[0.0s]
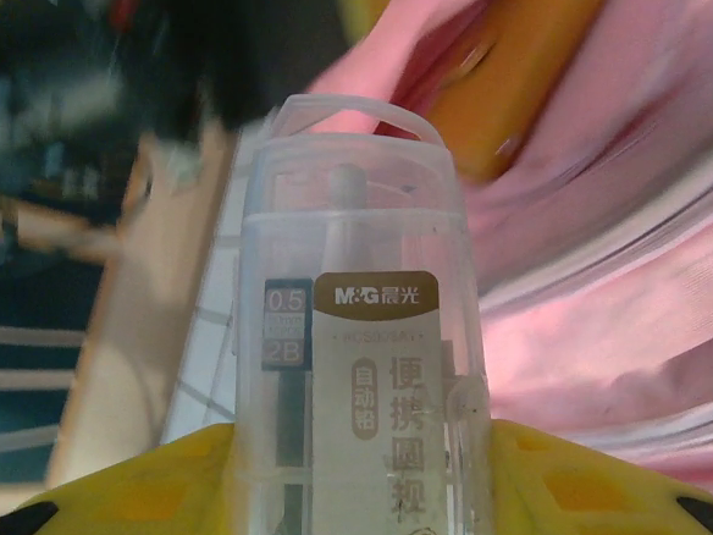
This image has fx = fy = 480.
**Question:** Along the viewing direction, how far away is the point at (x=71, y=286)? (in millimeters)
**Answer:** 629 millimeters.

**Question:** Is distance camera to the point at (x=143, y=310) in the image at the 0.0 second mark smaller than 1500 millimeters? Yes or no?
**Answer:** yes

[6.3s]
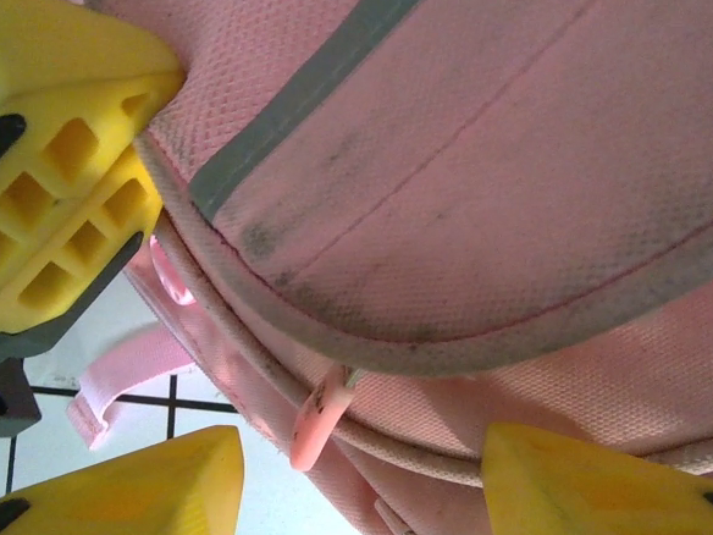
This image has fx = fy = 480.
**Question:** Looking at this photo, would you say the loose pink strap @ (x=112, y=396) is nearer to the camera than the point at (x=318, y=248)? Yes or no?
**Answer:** no

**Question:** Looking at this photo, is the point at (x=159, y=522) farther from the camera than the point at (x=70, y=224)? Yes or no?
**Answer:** no

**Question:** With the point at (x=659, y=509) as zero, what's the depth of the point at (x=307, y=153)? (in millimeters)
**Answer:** Roughly 21 millimeters farther from the camera.

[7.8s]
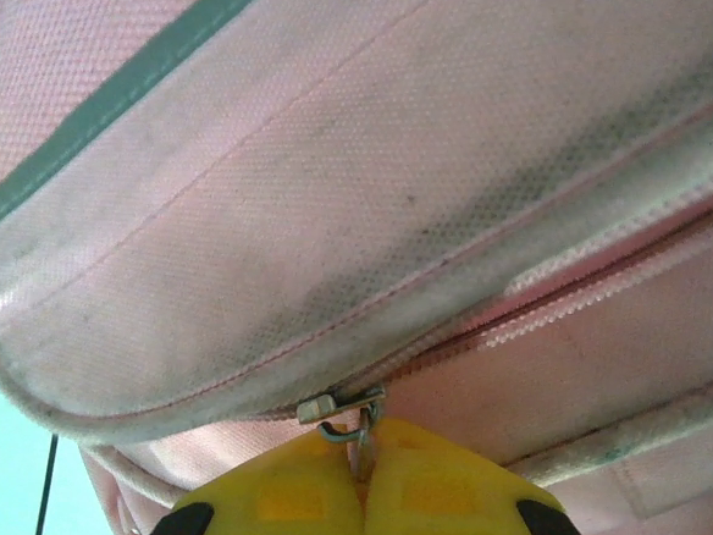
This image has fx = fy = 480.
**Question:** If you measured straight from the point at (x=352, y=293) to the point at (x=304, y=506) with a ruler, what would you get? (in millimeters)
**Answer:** It comes to 36 millimeters.

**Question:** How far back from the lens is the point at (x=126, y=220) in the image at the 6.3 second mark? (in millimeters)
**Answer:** Approximately 105 millimeters.

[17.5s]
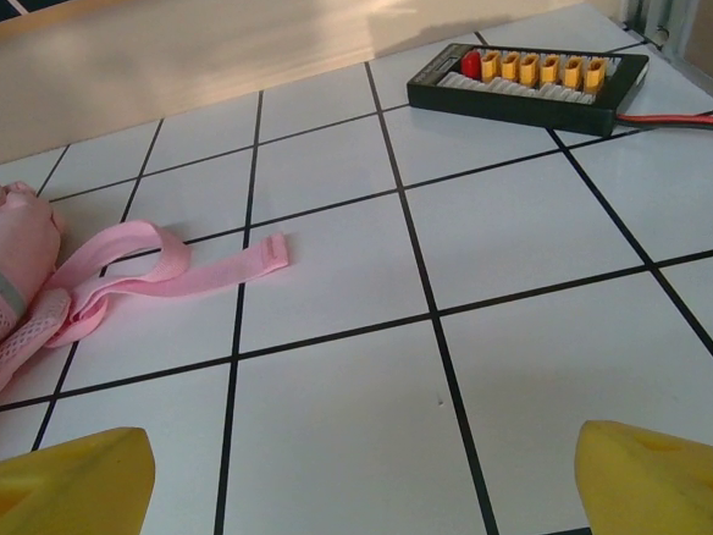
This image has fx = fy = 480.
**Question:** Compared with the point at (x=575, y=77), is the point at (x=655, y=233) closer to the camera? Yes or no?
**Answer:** yes

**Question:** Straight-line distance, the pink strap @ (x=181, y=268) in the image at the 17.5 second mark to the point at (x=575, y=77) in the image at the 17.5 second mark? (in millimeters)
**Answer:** I'd say 270 millimeters.

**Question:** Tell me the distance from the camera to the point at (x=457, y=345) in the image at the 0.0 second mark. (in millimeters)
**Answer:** Its depth is about 88 millimeters.

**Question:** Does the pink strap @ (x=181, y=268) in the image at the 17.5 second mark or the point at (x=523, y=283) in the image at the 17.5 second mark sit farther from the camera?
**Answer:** My answer is the pink strap @ (x=181, y=268) in the image at the 17.5 second mark.

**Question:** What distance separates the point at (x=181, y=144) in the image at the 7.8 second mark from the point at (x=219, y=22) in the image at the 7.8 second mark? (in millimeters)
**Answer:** My estimate is 24 millimeters.

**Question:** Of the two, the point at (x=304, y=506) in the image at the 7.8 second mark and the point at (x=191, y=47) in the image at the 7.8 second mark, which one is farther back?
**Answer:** The point at (x=191, y=47) in the image at the 7.8 second mark is deeper.

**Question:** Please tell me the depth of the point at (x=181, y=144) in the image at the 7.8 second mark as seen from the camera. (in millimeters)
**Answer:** 95 millimeters.

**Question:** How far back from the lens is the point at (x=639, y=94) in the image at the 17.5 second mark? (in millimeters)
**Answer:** It's about 308 millimeters away.

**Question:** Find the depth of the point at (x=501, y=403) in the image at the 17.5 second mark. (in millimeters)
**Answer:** Close to 191 millimeters.

